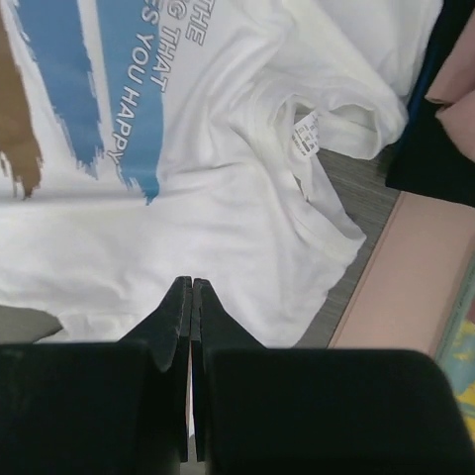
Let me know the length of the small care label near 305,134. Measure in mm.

28 millimetres

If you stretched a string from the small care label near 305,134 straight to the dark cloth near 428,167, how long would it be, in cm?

8.4 centimetres

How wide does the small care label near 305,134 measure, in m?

0.017 metres

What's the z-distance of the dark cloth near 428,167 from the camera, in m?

0.256 metres

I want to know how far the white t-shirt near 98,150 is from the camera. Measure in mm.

288 millimetres

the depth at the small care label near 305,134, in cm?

26.7 centimetres

